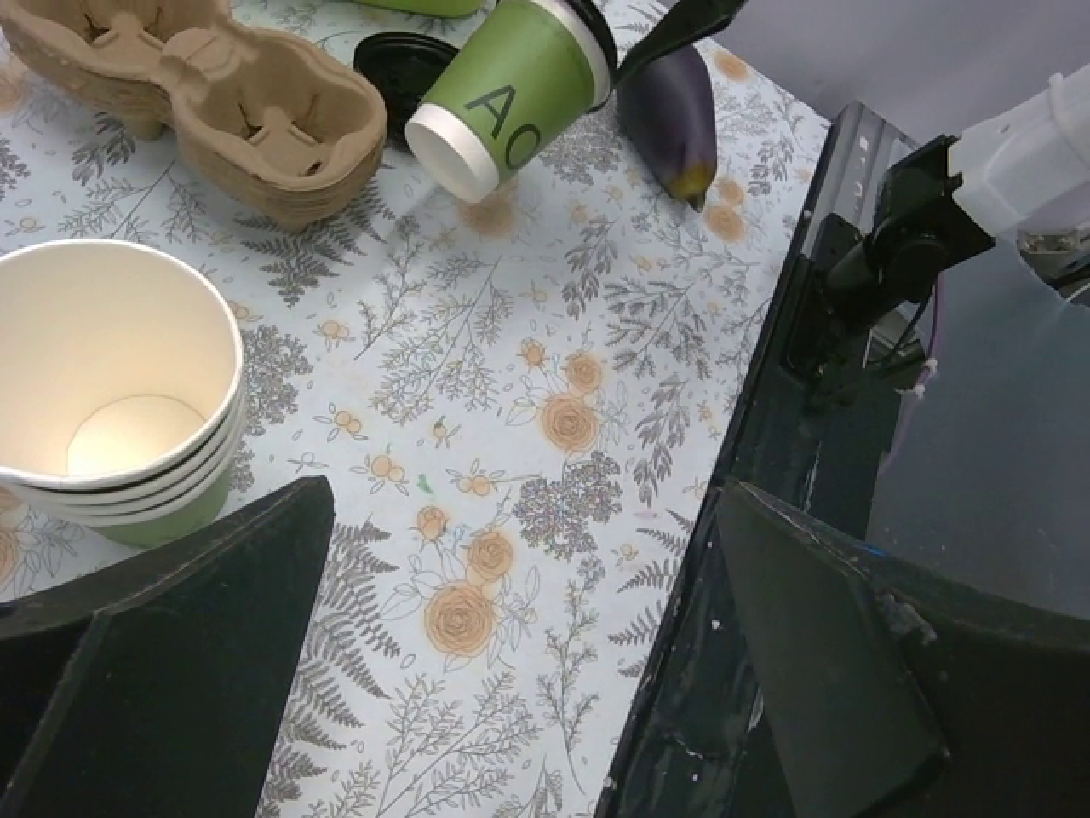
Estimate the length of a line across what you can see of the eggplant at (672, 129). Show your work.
Physical size: about 7.4 cm
Opposite edges: (625, 135), (715, 125)
Size in pixels = sqrt((715 - 625)^2 + (135 - 125)^2) = 91 px
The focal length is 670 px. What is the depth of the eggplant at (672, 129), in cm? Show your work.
Distance from the camera = focal length * physical size / size in pixels = 670 * 7.4 / 91 = 54.5 cm
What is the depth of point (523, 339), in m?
0.462
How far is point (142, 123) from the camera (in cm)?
40.2
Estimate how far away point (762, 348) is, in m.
0.538
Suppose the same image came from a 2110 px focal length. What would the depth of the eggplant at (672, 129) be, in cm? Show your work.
Distance from the camera = focal length * physical size / size in pixels = 2110 * 7.4 / 91 = 171.6 cm
